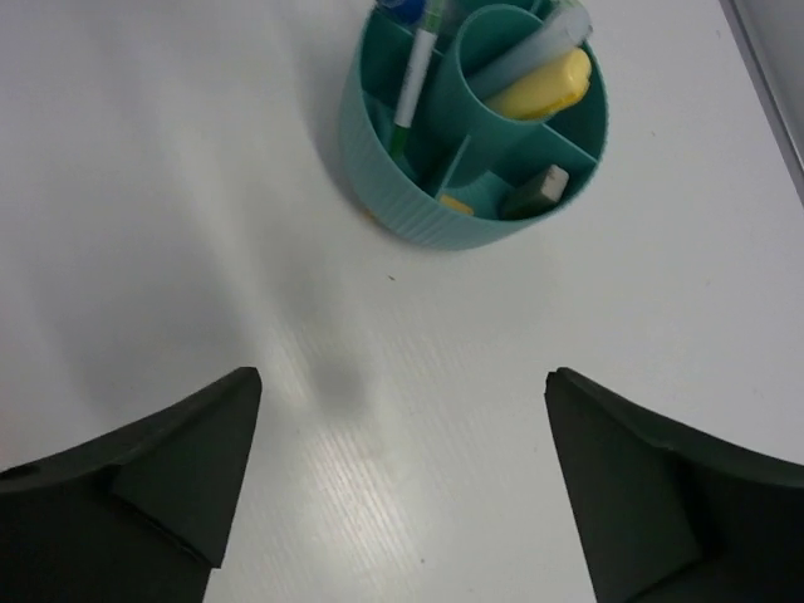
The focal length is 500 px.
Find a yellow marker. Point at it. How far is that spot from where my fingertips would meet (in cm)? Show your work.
Where the fingertips would meet: pixel (401, 379), depth ≈ 14.9 cm
Yellow marker: pixel (550, 88), depth ≈ 23.3 cm
Forward = object depth - fingertip depth = 23.3 - 14.9 = 8.4 cm
Right of the fingertips ≈ 6.9 cm
Down from the fingertips ≈ -12.6 cm
Total distance = √(forward² + right² + down²) = √(8.4² + 6.9² + (-12.6)²) = 16.6 cm
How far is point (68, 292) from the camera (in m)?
0.273
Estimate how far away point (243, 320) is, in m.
0.300
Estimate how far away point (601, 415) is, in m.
0.109
